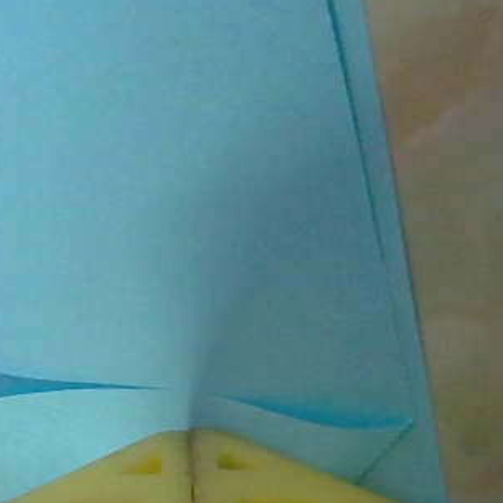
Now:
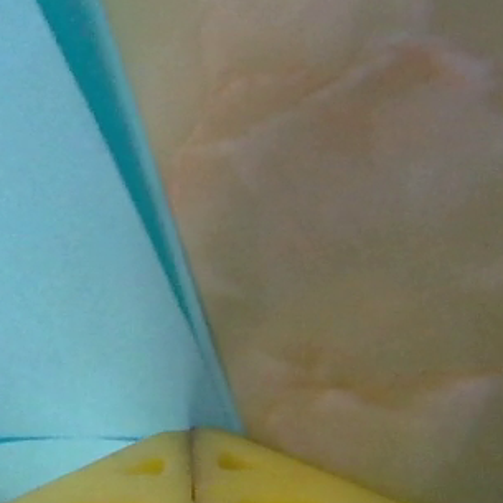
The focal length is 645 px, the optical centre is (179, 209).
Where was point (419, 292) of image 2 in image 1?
out of view
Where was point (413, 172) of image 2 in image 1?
out of view
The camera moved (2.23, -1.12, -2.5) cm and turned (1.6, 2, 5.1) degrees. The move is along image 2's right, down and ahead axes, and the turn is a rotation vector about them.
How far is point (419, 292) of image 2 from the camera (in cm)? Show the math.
In image 1: out of view, so can't triangulate
Estimated depth ≈ 6.5 cm
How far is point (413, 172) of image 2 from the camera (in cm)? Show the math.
In image 1: out of view, so can't triangulate
Estimated depth ≈ 6.2 cm
